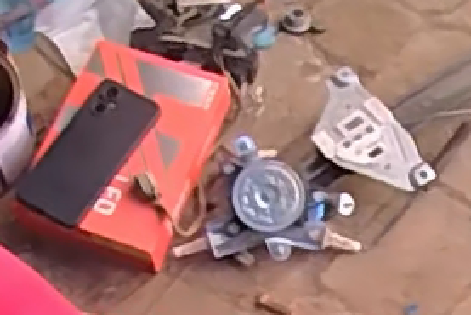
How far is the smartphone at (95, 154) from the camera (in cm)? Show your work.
Opposite edges: (133, 91), (39, 214)
Real size parallel to the image plane ≈ 15.6 cm
Size in the image = √((133 - 39)² + (214 - 91)²) = 155 px
Focal length ≈ 950 px
Distance from the camera = focal length × real size / size in the image = 950 × 15.6 / 155 = 95.6 cm
